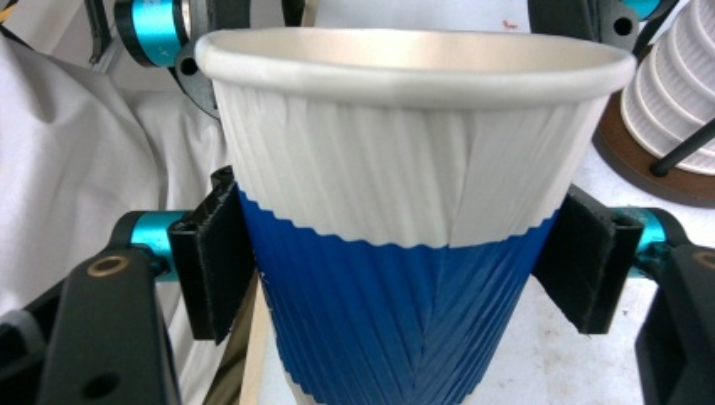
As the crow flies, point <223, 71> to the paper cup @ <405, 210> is 1.3 inches.
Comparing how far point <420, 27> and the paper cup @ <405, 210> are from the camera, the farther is point <420, 27>.
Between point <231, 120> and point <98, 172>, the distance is 9.2 inches.
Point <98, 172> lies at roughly 9.4 inches from the camera.
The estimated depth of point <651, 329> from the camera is 2.7 inches.
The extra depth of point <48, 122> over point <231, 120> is 5.8 inches.
